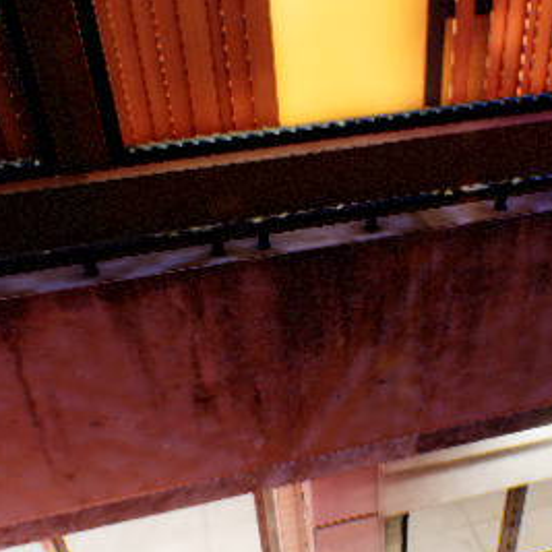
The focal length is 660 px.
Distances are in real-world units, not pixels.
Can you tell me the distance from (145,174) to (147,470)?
154cm

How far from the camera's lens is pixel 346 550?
483 centimetres

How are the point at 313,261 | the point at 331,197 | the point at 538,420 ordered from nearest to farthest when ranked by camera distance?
the point at 313,261, the point at 538,420, the point at 331,197

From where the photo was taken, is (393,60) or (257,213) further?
(393,60)

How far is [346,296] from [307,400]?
0.51 meters

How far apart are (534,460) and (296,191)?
271cm

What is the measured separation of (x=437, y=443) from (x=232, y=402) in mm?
1067

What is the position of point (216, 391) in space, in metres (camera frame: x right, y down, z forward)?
(-0.23, 0.46, 2.64)

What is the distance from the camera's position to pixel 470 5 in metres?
3.77

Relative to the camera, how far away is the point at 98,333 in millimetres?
2400

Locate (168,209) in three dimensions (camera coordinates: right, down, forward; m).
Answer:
(-0.57, -0.35, 3.65)

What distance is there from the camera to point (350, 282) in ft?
8.18

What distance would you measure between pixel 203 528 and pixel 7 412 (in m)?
5.93

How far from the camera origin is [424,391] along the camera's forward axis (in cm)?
286

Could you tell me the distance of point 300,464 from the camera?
2971mm

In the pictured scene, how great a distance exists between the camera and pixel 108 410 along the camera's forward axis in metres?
2.58

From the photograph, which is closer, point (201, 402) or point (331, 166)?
point (201, 402)

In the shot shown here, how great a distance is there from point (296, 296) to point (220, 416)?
2.05 ft

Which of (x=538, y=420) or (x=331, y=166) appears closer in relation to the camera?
(x=538, y=420)

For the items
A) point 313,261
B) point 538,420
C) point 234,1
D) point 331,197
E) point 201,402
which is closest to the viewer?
point 313,261

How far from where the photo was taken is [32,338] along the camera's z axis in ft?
7.74

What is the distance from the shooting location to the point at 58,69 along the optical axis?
131 inches

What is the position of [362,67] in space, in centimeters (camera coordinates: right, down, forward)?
(55, -129, 411)
